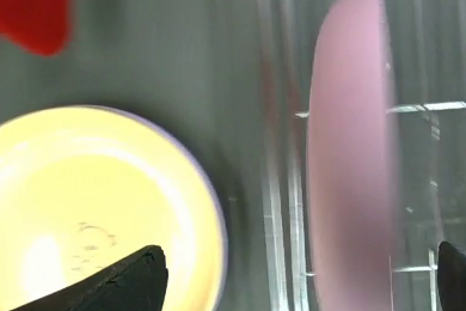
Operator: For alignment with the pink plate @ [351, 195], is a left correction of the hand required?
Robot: No
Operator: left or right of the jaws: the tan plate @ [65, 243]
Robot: Left
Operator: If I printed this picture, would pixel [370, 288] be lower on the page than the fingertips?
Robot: Yes
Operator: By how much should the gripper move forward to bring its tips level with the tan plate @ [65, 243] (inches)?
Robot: 4.2 in
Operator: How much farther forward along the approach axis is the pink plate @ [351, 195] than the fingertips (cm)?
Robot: 1.5 cm
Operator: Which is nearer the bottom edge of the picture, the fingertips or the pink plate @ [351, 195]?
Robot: The fingertips
